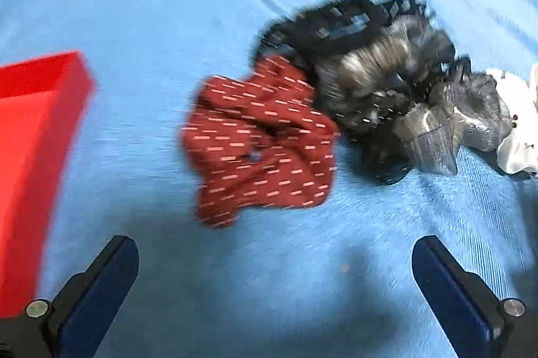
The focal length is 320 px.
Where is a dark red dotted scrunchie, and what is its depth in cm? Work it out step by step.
Location: (261, 146)
Endpoints: (186, 155), (333, 121)
Size in pixels = √((333 − 186)² + (155 − 121)²) = 151 px
Actual size ≈ 7.2 cm
Depth = focal length × actual size / size in pixels = 320 × 7.2 / 151 = 15.3 cm
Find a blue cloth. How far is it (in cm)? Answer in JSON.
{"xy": [279, 345], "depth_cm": 11.9}
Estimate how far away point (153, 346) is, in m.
0.12
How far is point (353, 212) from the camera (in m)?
0.16
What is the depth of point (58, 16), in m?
0.28
